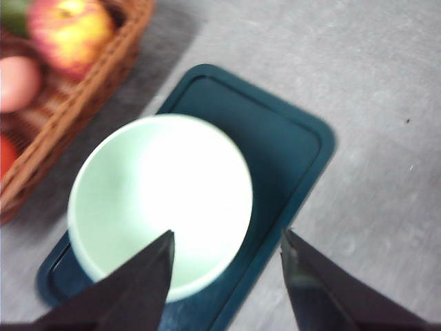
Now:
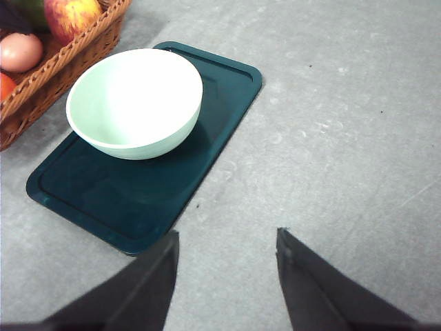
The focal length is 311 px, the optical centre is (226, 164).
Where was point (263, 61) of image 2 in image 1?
[338, 106]
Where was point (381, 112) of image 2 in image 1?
out of view
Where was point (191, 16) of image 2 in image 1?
[240, 12]
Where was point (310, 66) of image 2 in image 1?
[407, 121]
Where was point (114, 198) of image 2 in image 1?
hidden
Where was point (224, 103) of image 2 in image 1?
[278, 180]
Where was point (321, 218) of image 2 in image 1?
out of view
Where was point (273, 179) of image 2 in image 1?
hidden
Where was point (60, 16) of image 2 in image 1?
[57, 46]
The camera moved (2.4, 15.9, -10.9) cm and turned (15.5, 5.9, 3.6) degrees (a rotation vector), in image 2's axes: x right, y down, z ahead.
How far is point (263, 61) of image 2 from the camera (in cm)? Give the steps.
Same point in image 1: (338, 106)
Lens distortion: small
Without the rotation = (338, 106) rotated by (-15.5, -5.9, -3.6) degrees = (300, 186)
Shift in y = 186 - 61 = 125 px
Pixels from centre = 186 - 164 = 22 px
Depth = (focal length * move down - pixels from centre * move ahead) / shift = (311 * 15.9 - 22 * (-10.9)) / 125 = (4944.9 - (-239.8)) / 125 = 5184.7 / 125 = 41.5 cm
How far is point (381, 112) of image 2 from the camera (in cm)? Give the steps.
Same point in image 1: out of view, so can't triangulate
Estimated depth ~ 36.5 cm
